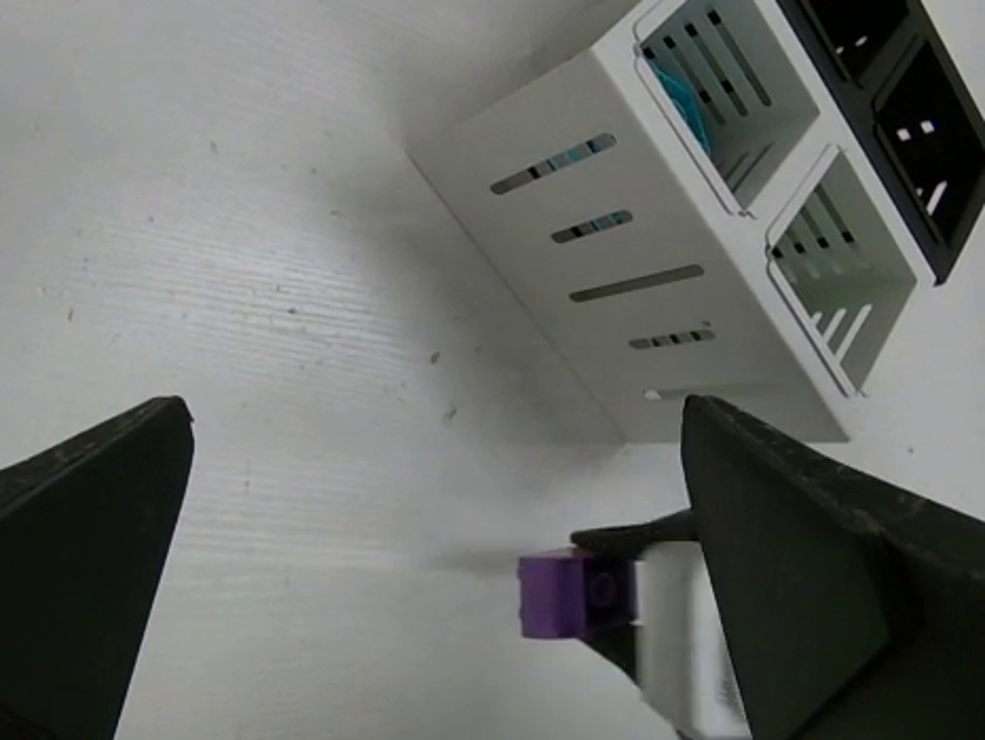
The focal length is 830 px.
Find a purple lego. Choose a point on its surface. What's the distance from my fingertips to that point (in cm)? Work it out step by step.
Where the fingertips would meet: at (430, 415), depth ≈ 14.9 cm
Purple lego: at (575, 593), depth ≈ 33.4 cm
Ahead = object depth − fingertip depth = 33.4 − 14.9 = 18.5 cm
Right of the fingertips ≈ 5.2 cm
Down from the fingertips ≈ 9.2 cm
Total distance = √(ahead² + right² + down²) = √(18.5² + 5.2² + 9.2²) = 21.3 cm
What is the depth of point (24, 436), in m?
0.284
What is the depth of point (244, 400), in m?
0.328
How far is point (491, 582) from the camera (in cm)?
37.9
